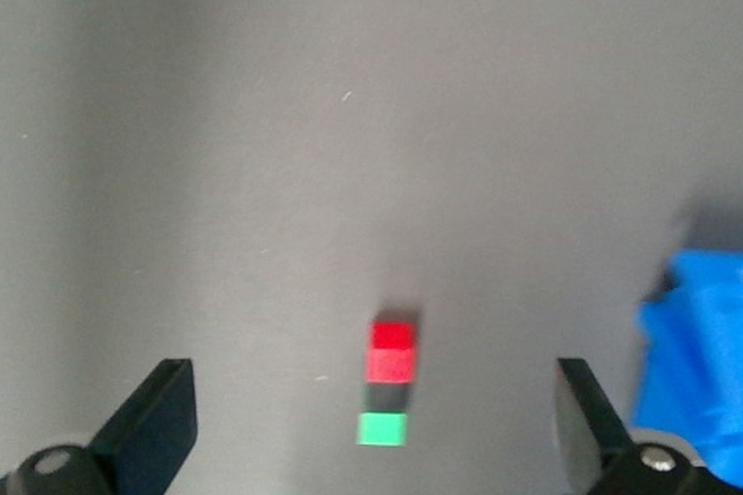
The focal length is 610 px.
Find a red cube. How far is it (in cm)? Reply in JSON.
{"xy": [392, 340], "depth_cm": 51.0}
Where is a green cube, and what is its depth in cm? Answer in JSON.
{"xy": [378, 427], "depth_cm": 55.5}
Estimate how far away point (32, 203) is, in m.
0.471
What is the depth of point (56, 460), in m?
0.105
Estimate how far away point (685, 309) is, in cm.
46.7
